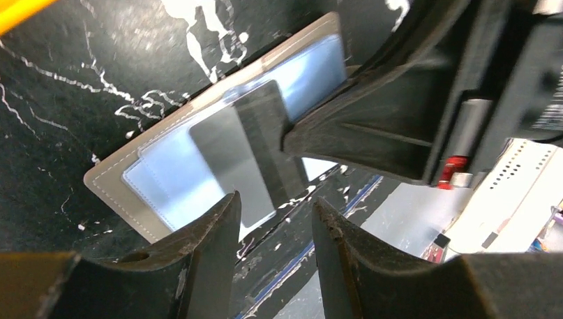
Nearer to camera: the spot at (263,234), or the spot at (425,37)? The spot at (425,37)
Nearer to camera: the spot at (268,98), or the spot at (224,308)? The spot at (224,308)
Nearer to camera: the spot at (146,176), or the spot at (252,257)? The spot at (146,176)
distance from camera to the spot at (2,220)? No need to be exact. Roughly 0.12 metres
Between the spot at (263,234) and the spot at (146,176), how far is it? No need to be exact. Roughly 0.12 metres
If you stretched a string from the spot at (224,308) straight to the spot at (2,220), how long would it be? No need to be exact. Roughly 0.10 metres
